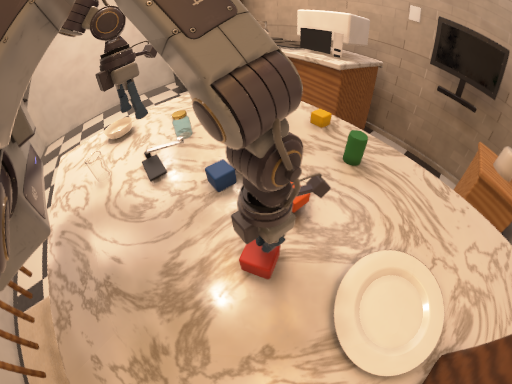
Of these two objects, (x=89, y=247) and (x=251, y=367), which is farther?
(x=89, y=247)

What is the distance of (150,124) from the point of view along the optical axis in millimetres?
841

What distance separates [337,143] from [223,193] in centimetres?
42.1

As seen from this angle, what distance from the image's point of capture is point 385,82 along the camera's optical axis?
1821mm

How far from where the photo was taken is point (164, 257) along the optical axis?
0.405 m

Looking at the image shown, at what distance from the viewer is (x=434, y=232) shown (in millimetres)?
399

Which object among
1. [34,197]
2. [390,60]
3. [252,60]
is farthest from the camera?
[390,60]

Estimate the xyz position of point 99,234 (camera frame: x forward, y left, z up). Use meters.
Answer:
(0.443, 0.420, -0.114)

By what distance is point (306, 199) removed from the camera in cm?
43.8

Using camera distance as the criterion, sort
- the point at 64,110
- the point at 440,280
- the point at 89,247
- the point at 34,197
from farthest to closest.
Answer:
the point at 64,110 > the point at 89,247 > the point at 440,280 > the point at 34,197

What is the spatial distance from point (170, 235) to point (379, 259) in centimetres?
45.7

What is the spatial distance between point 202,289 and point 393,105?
8.410 ft

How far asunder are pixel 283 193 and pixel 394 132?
256.0cm

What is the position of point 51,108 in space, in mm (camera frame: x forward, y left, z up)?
(2519, 4146, 1693)

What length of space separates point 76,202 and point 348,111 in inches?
79.51

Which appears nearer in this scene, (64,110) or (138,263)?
(138,263)

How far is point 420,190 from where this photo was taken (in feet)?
1.639

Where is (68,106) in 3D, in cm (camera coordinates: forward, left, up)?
(278.9, 384.4, 175.3)

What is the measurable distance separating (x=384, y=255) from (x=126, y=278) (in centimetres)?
55.1

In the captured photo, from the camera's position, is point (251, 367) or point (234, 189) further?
point (234, 189)

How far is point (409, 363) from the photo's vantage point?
0.205 meters

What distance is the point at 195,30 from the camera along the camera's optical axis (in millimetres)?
94

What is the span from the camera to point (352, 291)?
324 millimetres
